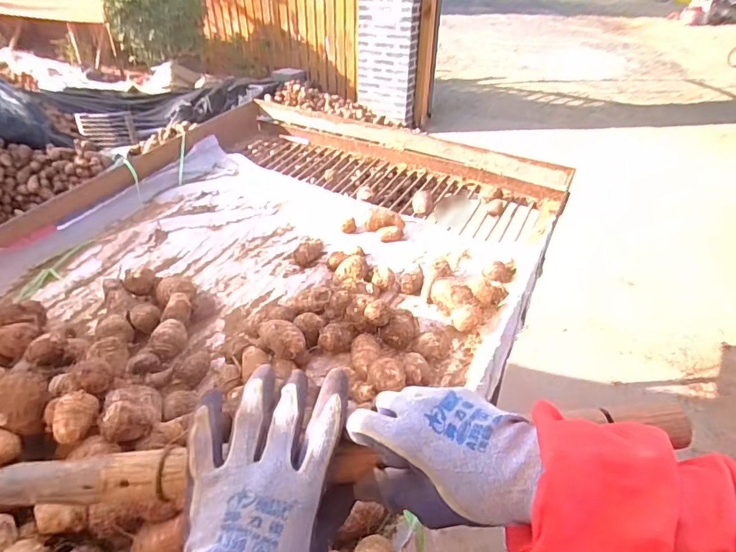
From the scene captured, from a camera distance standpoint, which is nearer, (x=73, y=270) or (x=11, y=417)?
(x=11, y=417)

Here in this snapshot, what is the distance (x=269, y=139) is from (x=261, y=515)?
104.6 centimetres

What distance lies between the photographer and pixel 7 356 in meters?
0.582

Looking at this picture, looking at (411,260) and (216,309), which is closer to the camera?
(216,309)

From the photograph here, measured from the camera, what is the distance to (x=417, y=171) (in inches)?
40.45

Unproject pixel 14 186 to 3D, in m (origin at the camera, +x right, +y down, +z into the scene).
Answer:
(-1.637, -0.414, 2.079)

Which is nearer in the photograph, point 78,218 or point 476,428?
point 476,428

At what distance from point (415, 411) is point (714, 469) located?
0.189 m

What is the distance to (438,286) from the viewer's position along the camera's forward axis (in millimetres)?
669

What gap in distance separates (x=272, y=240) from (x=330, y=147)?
39.6cm

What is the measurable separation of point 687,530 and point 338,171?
95.4cm

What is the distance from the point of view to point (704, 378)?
2.080 m

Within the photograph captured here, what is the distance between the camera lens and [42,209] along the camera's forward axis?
0.803 m

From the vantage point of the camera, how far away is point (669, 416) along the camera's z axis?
32.3 cm

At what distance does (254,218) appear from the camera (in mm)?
885

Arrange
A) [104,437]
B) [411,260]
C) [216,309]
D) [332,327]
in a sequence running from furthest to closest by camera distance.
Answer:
[411,260], [216,309], [332,327], [104,437]

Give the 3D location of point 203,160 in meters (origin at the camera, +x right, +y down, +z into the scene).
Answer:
(-0.385, -0.271, 1.052)

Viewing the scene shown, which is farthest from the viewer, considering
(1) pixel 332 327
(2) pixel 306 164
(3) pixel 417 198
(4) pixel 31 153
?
(4) pixel 31 153

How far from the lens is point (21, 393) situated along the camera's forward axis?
1.462 feet

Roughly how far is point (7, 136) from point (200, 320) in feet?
7.423

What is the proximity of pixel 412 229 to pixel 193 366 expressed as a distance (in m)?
0.453

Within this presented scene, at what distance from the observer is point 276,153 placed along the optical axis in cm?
113.9

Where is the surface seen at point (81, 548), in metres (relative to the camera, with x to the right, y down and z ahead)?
(-0.259, 0.247, 0.406)
